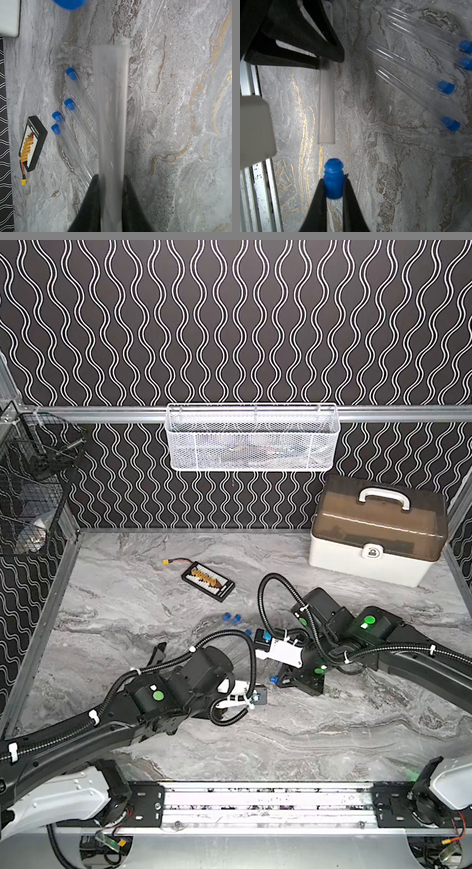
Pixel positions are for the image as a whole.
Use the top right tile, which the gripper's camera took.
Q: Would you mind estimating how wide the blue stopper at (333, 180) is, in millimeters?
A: 14 mm.
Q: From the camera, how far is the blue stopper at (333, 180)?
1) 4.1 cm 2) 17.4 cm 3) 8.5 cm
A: 3
